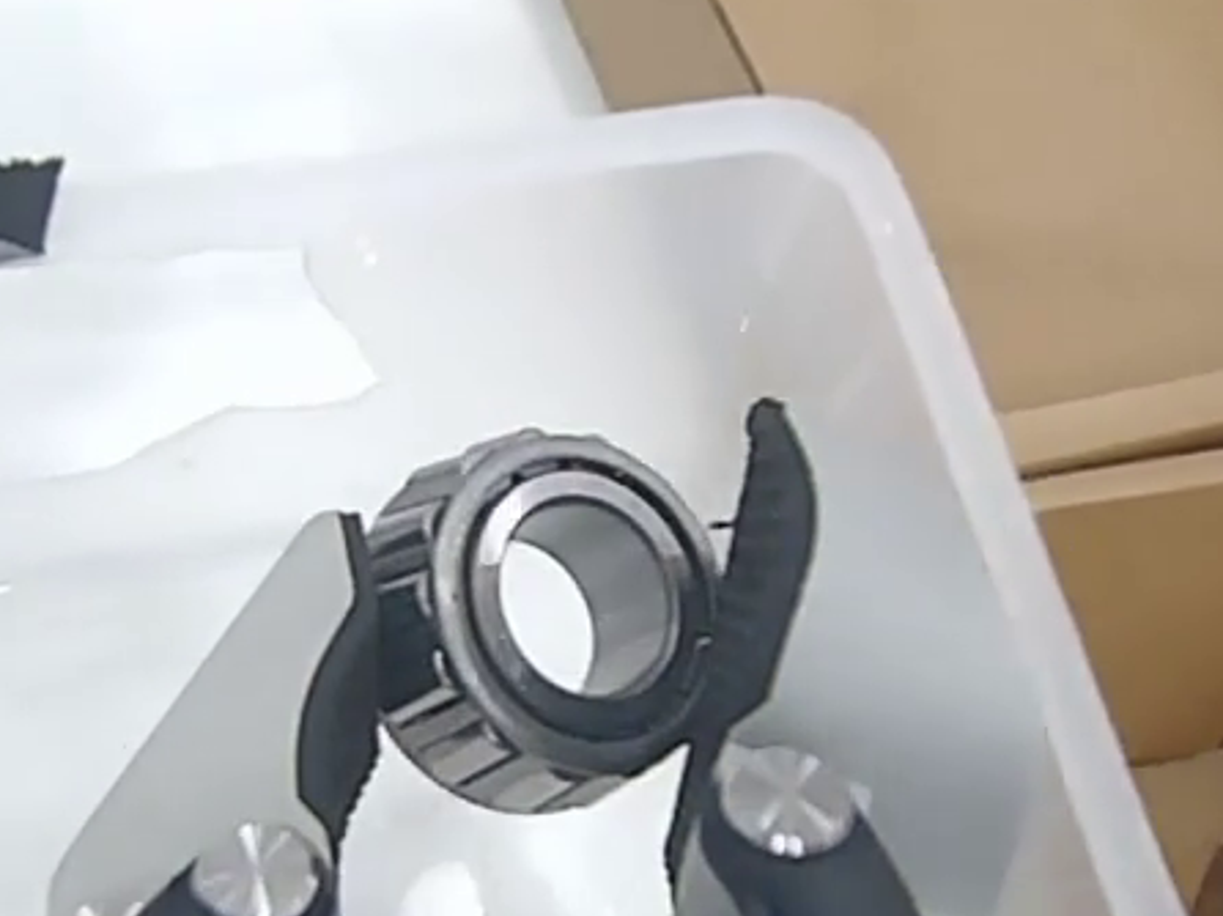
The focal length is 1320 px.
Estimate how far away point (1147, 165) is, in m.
0.295
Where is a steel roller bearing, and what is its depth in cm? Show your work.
Pixel: (514, 739)
Opposite edges: (530, 435), (565, 807)
Apparent size = √((565 − 530)² + (807 − 435)²) = 374 px
True size ≈ 3.4 cm
Distance from the camera = focal length × true size / apparent size = 1320 × 3.4 / 374 = 12.0 cm
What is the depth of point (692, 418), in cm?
24.0
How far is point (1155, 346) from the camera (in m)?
0.274
